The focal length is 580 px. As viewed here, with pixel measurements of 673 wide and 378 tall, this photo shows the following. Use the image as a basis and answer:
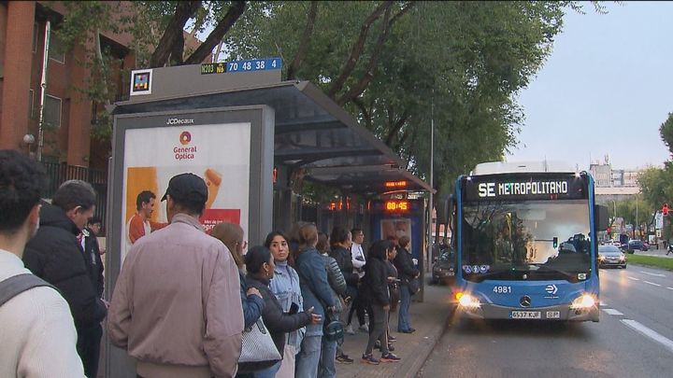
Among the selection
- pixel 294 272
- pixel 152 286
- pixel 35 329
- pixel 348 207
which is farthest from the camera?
pixel 348 207

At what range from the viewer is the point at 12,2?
3.16 metres

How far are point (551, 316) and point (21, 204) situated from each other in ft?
32.7

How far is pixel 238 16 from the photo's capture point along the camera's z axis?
23.1ft

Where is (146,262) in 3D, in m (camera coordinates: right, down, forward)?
(-0.98, 0.38, 2.99)

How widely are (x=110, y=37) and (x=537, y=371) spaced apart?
358 inches

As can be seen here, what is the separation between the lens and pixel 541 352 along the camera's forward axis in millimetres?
9359

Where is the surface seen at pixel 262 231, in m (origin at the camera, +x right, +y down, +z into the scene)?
(-0.66, 0.38, 5.16)

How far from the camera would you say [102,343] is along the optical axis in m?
5.50

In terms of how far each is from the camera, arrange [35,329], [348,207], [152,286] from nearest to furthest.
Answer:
[35,329], [152,286], [348,207]

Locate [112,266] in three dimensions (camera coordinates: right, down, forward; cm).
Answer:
(-216, 75, 561)

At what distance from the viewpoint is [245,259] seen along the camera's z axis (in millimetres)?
4172

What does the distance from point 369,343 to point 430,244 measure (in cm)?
1641

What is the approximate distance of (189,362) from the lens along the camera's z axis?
114 inches

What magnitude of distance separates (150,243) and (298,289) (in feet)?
6.63

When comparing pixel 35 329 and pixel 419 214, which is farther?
pixel 419 214

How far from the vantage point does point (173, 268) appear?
2918 mm

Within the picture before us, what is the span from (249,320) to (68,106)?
16958mm

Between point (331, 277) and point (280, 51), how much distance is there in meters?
7.00

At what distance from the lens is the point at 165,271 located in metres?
2.93

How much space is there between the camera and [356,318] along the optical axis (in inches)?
476

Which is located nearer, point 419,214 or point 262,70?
point 262,70
